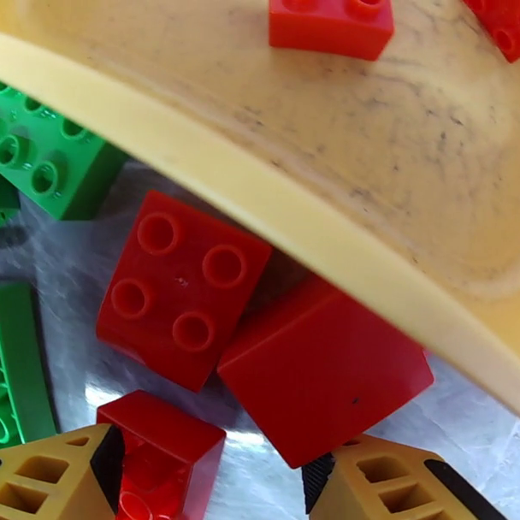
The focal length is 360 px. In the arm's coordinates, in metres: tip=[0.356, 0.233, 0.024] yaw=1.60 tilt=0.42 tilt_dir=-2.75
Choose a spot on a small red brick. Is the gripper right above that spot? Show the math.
Small red brick: at (157, 445)
Spot straight below the gripper: (219, 435)
Gap right in the picture ≈ -0.015 m
Gap up in the picture ≈ 0.002 m
Picture right, in the arm's axes = (cos(yaw), sin(yaw)) = (cos(1.60), sin(1.60)) = (-0.029, 1.000)
Picture up, in the arm's axes = (-sin(yaw), cos(yaw)) = (-1.000, -0.029)
Move = gap right × picture right + gap up × picture up = -0.015 × (-0.029, 1.000) + 0.002 × (-1.000, -0.029) = (-0.002, -0.015) m
New position = tip + move = (0.356, 0.233) + (-0.002, -0.015) = (0.354, 0.218) m
Distance to move = √((-0.002)² + (-0.015)²) = 0.015 m
Lined up (within 0.02 m)? 0.015 < 0.02, so yes
